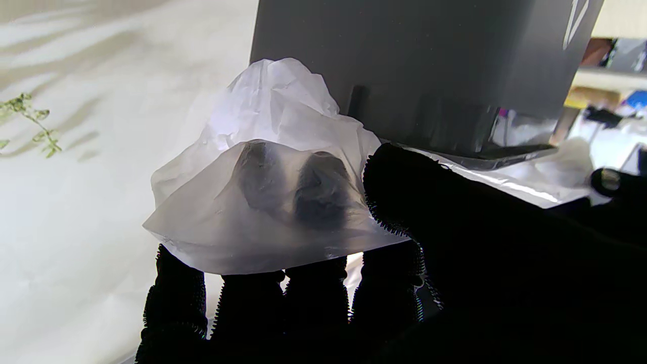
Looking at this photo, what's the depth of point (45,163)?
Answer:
10.8 in.
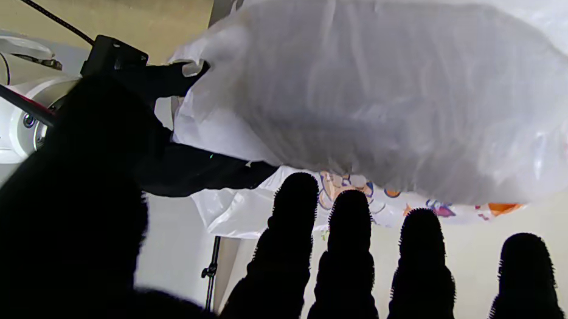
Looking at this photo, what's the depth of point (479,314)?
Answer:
14.1 in.
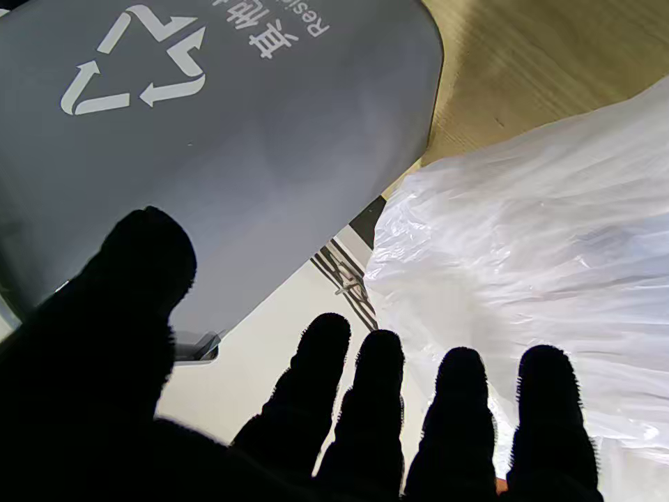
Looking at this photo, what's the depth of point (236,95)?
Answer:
7.1 in.
